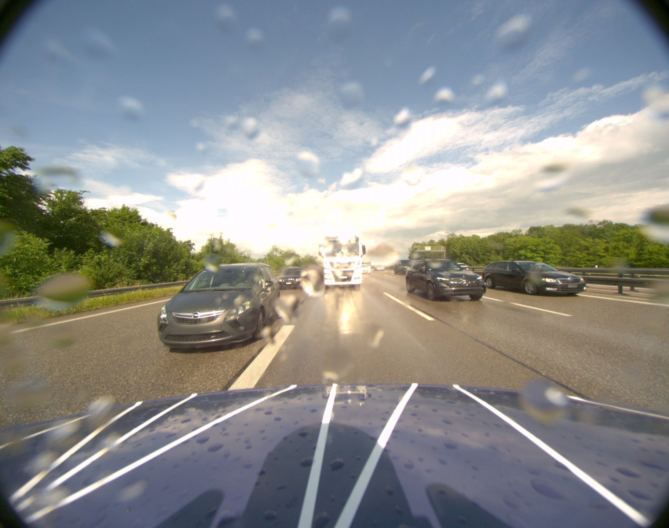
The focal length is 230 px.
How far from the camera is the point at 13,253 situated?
32.4 feet

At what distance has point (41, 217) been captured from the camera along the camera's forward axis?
14722 millimetres

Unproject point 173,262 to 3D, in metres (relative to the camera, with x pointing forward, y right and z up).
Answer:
(20.62, -14.26, 0.41)

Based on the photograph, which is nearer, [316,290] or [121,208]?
[316,290]

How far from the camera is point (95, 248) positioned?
18579 mm

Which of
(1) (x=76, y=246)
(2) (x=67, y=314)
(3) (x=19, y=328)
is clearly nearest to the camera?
(3) (x=19, y=328)

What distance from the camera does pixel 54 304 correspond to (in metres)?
8.90

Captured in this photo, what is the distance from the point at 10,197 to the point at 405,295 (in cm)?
2123

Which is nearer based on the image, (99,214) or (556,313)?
(556,313)

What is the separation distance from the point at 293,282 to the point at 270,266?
36778mm

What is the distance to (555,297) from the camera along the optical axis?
9592mm

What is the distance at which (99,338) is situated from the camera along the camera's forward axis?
589 centimetres

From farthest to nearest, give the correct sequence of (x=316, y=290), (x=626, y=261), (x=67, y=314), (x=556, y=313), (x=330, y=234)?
(x=626, y=261)
(x=330, y=234)
(x=316, y=290)
(x=67, y=314)
(x=556, y=313)

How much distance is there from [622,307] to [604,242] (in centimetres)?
5907

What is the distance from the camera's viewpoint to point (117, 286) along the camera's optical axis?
14.7 m

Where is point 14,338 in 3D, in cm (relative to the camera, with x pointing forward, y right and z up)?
(624, -852, -191)

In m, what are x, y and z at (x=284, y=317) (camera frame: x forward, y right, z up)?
(7.51, -1.65, -1.64)

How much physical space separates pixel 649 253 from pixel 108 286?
67017 millimetres

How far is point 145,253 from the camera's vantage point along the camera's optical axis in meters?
16.7

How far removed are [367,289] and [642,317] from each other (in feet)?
34.9

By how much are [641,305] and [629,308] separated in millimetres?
955

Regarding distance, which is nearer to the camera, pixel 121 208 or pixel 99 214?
pixel 99 214

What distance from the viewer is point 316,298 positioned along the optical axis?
37.3 feet
